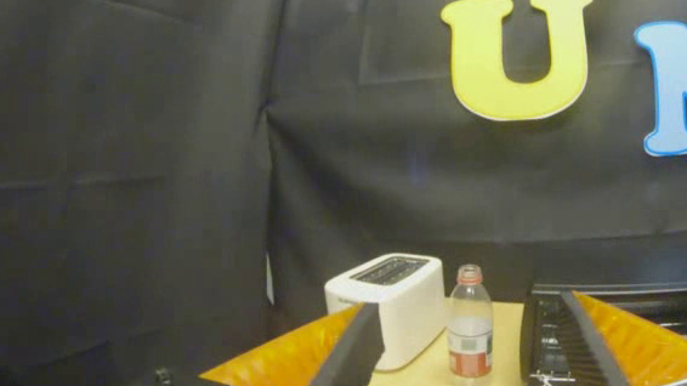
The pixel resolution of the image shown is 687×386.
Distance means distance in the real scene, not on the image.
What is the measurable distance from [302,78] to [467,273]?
81.6cm

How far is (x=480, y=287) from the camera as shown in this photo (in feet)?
1.634

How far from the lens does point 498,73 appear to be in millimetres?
770

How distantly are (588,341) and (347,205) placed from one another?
3.066 feet

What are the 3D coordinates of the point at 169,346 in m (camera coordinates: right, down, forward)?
(-0.443, 0.424, 0.803)

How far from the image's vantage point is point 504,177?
0.795 m

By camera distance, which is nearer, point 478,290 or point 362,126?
point 478,290

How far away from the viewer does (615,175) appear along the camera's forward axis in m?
0.652

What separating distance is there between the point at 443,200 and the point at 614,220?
0.391 metres

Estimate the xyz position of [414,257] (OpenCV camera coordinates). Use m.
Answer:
(0.136, 0.149, 0.762)

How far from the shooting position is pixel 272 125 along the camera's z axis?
1.127 meters

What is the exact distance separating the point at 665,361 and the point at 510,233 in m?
0.777

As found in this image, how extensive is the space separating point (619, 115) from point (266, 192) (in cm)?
90.7

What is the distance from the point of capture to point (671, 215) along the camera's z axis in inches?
23.10

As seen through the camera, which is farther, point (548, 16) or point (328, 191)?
point (328, 191)

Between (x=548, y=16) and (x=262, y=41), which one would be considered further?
(x=262, y=41)

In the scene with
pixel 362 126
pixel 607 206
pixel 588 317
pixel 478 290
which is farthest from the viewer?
pixel 362 126

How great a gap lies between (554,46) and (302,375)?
854mm

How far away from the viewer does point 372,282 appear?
24.89 inches

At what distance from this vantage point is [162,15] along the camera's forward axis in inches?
31.90

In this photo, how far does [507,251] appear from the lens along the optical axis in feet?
2.638

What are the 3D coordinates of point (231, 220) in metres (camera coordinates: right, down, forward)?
(-0.292, 0.086, 0.979)

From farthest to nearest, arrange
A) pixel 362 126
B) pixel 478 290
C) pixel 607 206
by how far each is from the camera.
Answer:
pixel 362 126
pixel 607 206
pixel 478 290
